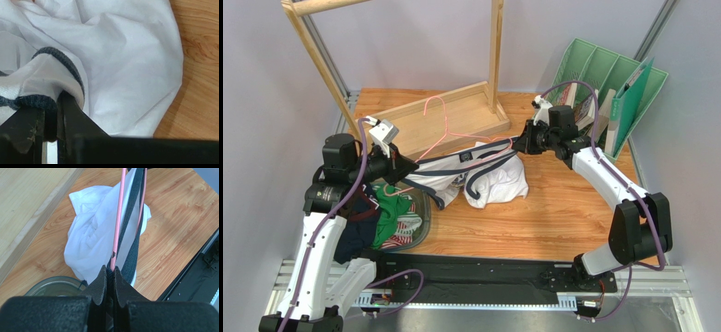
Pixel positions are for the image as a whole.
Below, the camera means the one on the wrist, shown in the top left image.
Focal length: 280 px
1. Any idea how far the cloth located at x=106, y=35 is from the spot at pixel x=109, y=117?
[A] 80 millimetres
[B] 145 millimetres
A
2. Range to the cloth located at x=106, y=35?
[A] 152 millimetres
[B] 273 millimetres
B
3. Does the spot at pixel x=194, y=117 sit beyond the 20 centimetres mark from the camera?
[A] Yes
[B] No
A
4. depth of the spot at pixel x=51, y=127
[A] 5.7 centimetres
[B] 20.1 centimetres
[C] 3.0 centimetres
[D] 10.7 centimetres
D
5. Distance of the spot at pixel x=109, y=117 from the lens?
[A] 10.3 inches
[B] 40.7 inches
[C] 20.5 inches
A
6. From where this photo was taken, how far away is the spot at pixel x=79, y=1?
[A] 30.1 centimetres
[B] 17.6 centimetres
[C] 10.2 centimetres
A
